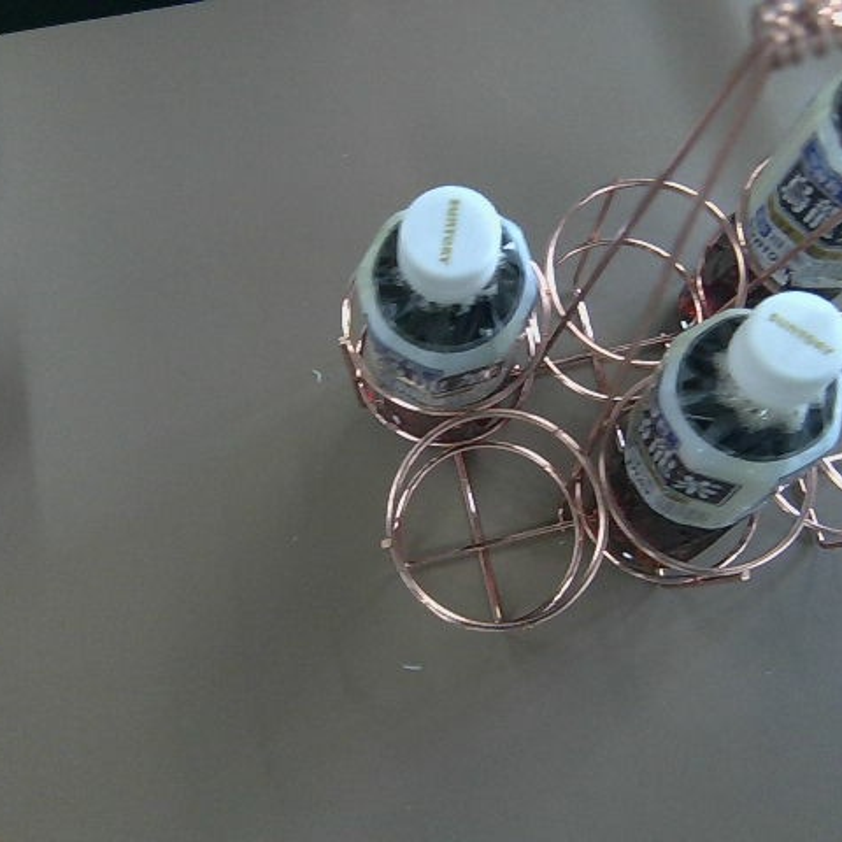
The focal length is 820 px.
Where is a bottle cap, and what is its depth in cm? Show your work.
Pixel: (449, 235)
Edges: (449, 186), (449, 304)
Size in pixels = 304 − 186 = 118 px
Real size ≈ 4.2 cm
Distance from the camera = focal length × real size ÷ size in pixels = 820 × 4.2 ÷ 118 = 29.2 cm
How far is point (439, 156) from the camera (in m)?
0.494
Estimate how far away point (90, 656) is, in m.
0.415
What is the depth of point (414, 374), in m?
0.337
